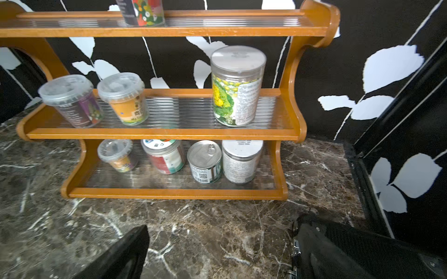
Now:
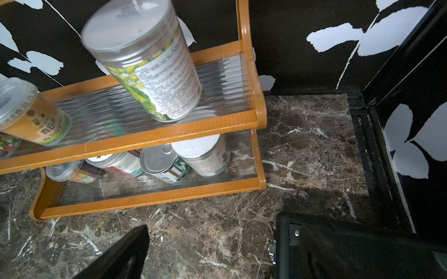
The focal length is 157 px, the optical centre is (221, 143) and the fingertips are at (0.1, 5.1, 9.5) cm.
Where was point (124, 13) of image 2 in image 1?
[236, 55]
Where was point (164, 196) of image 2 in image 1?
[197, 193]
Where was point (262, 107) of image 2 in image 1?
[305, 126]
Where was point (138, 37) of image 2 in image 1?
[251, 68]
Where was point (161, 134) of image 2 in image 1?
[228, 132]
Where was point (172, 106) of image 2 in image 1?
[242, 115]
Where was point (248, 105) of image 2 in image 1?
[290, 126]
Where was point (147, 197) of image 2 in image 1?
[180, 191]
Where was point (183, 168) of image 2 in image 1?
[218, 172]
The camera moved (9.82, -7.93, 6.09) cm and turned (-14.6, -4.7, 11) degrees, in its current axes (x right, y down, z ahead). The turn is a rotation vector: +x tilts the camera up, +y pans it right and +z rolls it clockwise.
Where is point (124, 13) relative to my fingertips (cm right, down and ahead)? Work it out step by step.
Match in image 1: (236, 55)
Lens distortion: small
With the camera's turn undone = (236, 55) rotated by (14.6, 4.7, -11) degrees = (228, -12)
Shift in x = 228 - 124 = 104 px
Pixels from centre = 228 - 221 = 7 px
Depth = (focal length * move right - pixels from centre * move ahead) / shift = (157 * 9.82 - 7 * 6.09) / 104 = (1541.74 - 42.63) / 104 = 1499.11 / 104 = 14.4 cm
Right of the camera ~ -8.9 cm
Down from the camera ~ -11.2 cm
Offset = (right, down, depth) - fingertips = (-8.9, -11.2, 14.4) - (0.1, 5.1, 9.5) = (-9.0, -16.3, 4.9) cm
Between the fingers? no
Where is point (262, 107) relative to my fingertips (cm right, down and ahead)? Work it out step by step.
Match in image 1: (305, 126)
Lens distortion: small
With the camera's turn undone = (305, 126) rotated by (14.6, 4.7, -11) degrees = (320, 62)
Shift in x = 320 - 262 = 58 px
Pixels from centre = 320 - 221 = 99 px
Depth = (focal length * move right - pixels from centre * move ahead) / shift = (157 * 9.82 - 99 * 6.09) / 58 = (1541.74 - 602.91) / 58 = 938.83 / 58 = 16.2 cm
Right of the camera ~ 4.2 cm
Down from the camera ~ -3.5 cm
Offset = (right, down, depth) - fingertips = (4.2, -3.5, 16.2) - (0.1, 5.1, 9.5) = (4.1, -8.6, 6.7) cm
Between the fingers? no
